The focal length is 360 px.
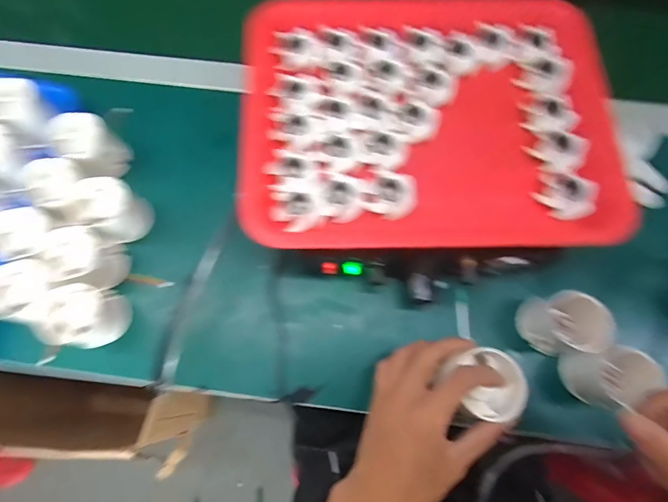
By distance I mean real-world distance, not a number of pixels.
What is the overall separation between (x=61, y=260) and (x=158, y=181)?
13.7cm

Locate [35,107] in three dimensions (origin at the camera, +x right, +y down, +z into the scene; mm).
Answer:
(-326, -156, 379)

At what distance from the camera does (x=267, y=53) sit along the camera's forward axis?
0.361 metres

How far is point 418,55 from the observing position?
37.5cm

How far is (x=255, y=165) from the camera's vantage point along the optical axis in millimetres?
320

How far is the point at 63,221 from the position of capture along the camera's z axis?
342 mm

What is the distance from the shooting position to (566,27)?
39.7 centimetres

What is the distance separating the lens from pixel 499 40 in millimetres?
379

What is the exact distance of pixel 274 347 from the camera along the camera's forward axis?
361 mm

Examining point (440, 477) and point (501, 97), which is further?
point (501, 97)

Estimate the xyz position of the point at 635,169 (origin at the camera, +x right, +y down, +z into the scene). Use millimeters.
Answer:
(336, -90, 427)

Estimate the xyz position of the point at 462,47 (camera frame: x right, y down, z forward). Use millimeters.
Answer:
(127, -203, 375)

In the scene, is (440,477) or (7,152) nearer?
(440,477)

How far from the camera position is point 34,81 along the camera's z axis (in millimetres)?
384

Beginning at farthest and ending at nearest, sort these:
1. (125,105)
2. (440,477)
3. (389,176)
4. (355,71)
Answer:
1. (125,105)
2. (355,71)
3. (389,176)
4. (440,477)

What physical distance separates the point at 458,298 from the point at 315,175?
18.6 cm

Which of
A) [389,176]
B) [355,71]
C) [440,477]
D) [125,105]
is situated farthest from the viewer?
[125,105]

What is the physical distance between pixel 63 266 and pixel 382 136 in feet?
1.076

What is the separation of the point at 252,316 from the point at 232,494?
0.828m

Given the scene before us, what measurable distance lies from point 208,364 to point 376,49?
357 mm

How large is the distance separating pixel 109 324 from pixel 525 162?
440mm

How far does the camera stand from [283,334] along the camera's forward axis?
0.365 meters

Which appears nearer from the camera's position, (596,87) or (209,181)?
(596,87)
